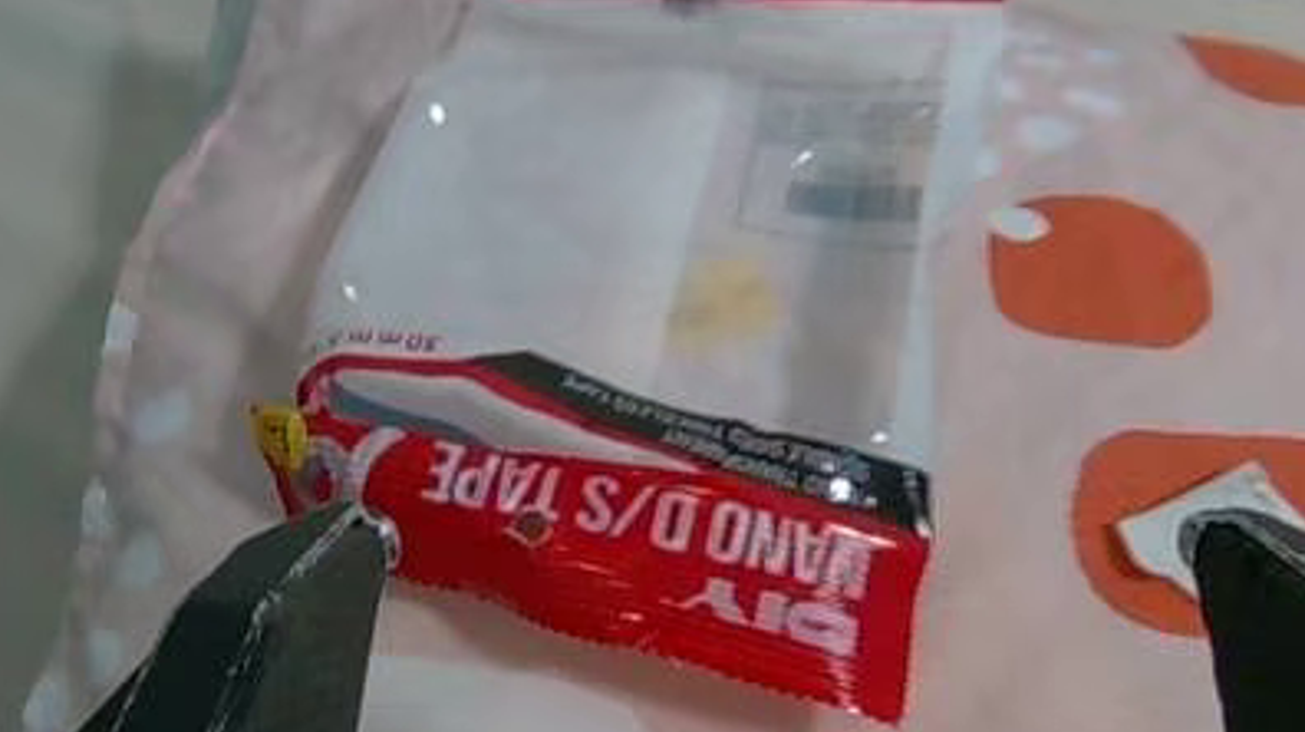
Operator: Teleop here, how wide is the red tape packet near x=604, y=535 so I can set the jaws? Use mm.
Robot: Best guess: 44 millimetres.
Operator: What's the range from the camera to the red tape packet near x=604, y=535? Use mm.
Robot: Its depth is about 228 millimetres.
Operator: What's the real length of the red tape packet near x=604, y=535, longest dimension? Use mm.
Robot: Roughly 123 millimetres.
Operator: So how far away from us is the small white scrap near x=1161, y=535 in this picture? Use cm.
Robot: 26 centimetres from the camera.
